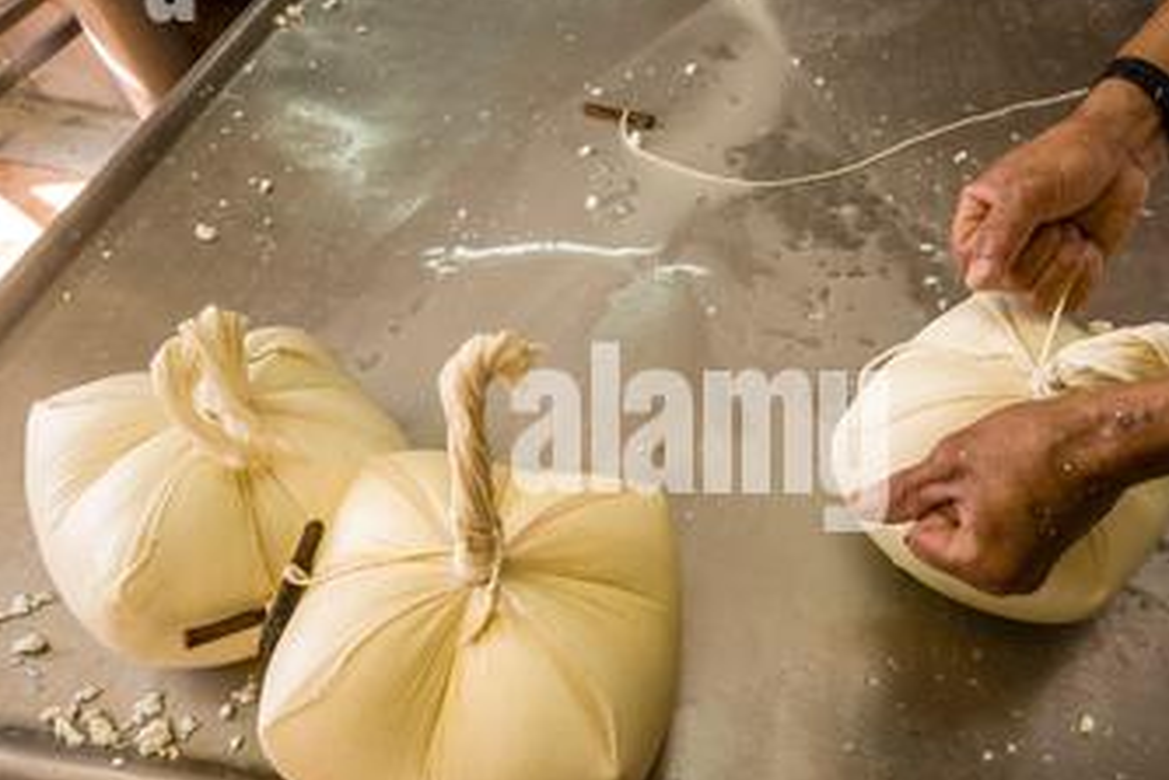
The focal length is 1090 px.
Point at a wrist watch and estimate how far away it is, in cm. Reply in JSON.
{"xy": [1163, 99], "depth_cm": 81.1}
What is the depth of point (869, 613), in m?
0.726
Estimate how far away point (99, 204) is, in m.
0.911
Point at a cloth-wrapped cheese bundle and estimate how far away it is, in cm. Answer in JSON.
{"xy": [477, 641], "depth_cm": 57.5}
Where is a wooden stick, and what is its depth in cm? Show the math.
Position in the image: (288, 589)
Edges: (260, 659), (316, 519)
Size in pixels = √((316 - 260)² + (659 - 519)²) = 151 px
Physical size ≈ 8.6 cm
Distance = focal length × physical size / size in pixels = 1090 × 8.6 / 151 = 62.1 cm
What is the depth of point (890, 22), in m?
1.106
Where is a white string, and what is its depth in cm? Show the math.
Position in the image: (841, 169)
Edges: (635, 155), (1086, 92)
Size in pixels = √((1086 - 635)² + (155 - 92)²) = 455 px
Physical size ≈ 41.0 cm
Distance = focal length × physical size / size in pixels = 1090 × 41.0 / 455 = 98.2 cm
